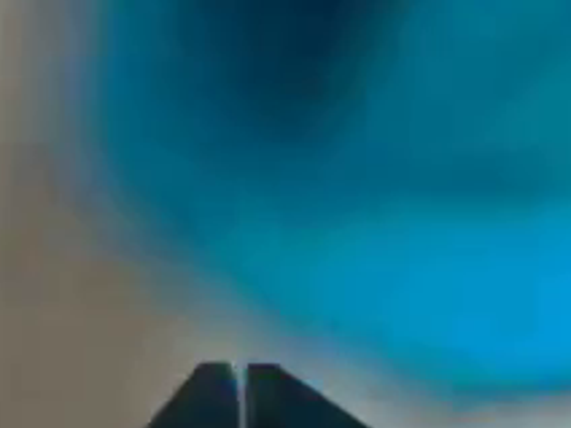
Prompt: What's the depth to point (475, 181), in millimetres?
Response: 150 millimetres

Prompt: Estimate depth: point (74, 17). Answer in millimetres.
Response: 158 millimetres

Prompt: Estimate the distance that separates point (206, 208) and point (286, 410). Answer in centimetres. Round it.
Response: 5 centimetres

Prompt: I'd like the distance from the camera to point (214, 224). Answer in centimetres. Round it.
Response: 14 centimetres

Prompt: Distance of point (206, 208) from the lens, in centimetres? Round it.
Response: 14 centimetres

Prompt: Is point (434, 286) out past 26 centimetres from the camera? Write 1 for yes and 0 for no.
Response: 0

